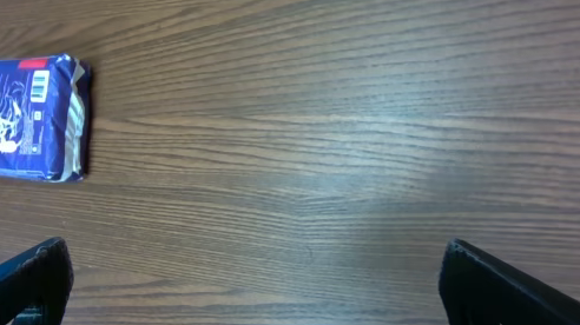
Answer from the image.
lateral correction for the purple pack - Left: 9.2 inches.
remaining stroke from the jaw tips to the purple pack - 10.7 inches.
